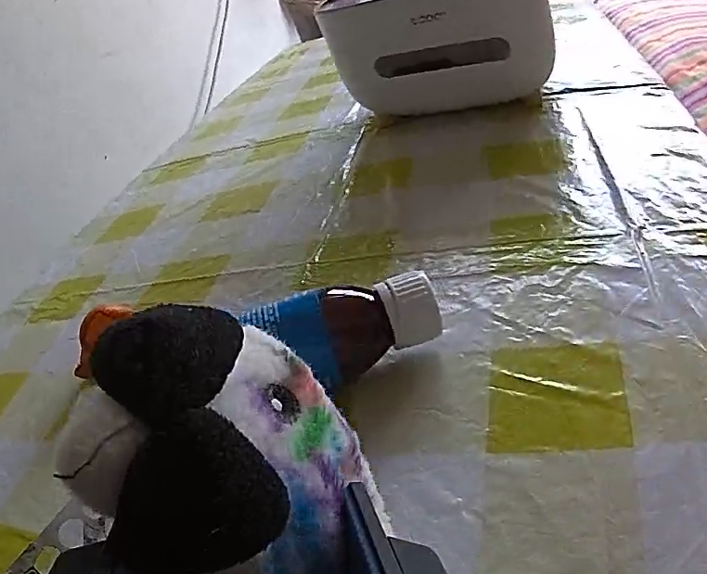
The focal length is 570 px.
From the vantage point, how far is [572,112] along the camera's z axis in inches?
17.16

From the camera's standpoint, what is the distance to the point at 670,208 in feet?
0.967

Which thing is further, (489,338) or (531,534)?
(489,338)

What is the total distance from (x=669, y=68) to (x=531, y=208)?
0.369m

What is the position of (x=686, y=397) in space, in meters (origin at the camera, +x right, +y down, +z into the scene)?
(0.132, 0.037, 0.193)

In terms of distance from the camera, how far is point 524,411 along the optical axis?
0.211 m

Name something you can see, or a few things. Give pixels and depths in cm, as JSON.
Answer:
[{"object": "white plush toy", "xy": [228, 429], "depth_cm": 9.4}]

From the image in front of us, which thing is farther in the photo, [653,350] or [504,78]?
[504,78]

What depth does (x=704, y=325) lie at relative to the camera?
0.218m

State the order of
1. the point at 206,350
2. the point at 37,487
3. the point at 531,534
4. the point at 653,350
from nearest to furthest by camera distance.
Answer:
the point at 206,350, the point at 531,534, the point at 653,350, the point at 37,487

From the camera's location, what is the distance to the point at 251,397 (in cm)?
10.5

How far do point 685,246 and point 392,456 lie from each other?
7.54 inches

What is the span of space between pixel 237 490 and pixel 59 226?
774mm

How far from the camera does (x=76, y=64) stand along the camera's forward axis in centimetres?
79.0

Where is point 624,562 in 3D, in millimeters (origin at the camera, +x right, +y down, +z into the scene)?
(89, 81, 149)

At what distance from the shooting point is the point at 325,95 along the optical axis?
2.136ft

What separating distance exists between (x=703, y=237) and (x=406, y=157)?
237 millimetres

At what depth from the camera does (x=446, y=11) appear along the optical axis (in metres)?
0.412
